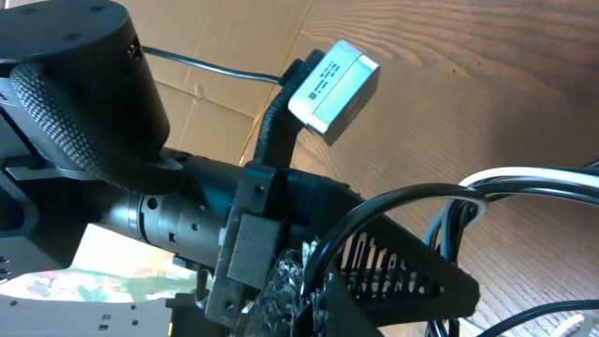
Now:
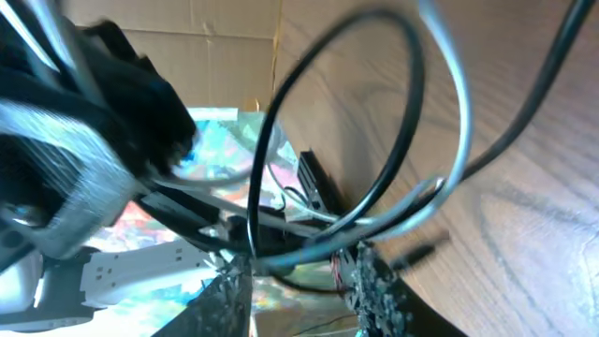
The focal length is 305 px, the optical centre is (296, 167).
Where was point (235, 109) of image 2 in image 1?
hidden
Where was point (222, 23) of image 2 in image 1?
[213, 91]
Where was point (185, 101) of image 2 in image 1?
hidden
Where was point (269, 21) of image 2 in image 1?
[256, 103]
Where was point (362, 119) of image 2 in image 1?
hidden
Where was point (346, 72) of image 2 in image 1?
hidden
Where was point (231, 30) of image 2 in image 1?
[219, 99]
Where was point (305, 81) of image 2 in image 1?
hidden
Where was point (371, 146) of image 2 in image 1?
hidden
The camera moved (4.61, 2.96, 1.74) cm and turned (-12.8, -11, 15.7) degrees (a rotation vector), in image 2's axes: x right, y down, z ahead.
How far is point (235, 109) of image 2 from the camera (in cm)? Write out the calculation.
In image 1: hidden, so can't triangulate
Depth by eye ≈ 88.1 cm
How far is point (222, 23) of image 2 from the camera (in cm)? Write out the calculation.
In image 1: (213, 91)
Lens distortion: small
With the camera's turn undone = (213, 91) rotated by (12.8, 11, -15.7) degrees = (242, 38)
Shift in x = 242 − 222 = 20 px
Pixels from centre = 242 − 296 = -54 px
Depth = (focal length × move right − pixels from centre × move ahead) / shift = (305 × 4.61 − (-54) × 1.74) / 20 = (1406.05 − (-93.96)) / 20 = 1500.01 / 20 = 75.0 cm
